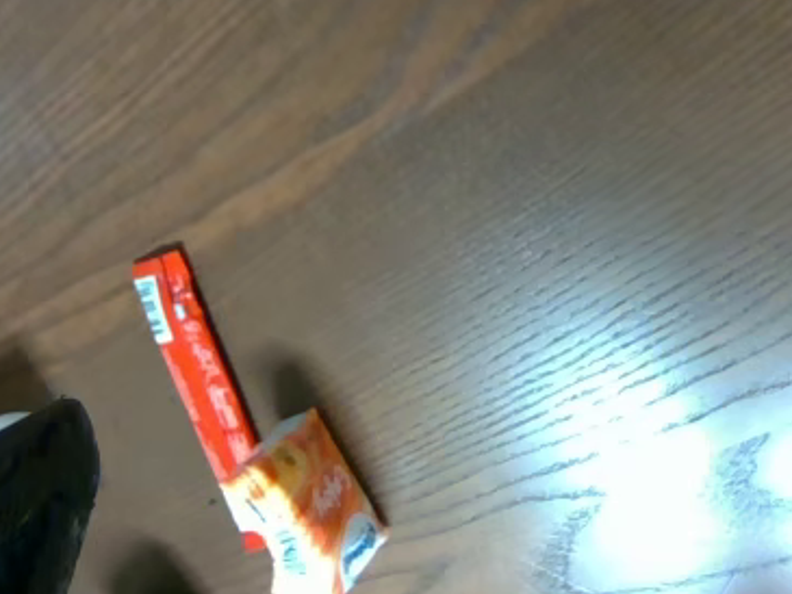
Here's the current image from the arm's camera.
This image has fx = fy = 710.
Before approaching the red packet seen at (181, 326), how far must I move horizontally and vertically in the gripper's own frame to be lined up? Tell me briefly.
The gripper should go 125 millimetres left and 123 millimetres down.

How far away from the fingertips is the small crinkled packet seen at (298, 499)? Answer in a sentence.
Measured from the fingertips, the small crinkled packet seen at (298, 499) is 228 millimetres away.

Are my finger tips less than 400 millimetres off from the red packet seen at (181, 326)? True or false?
true

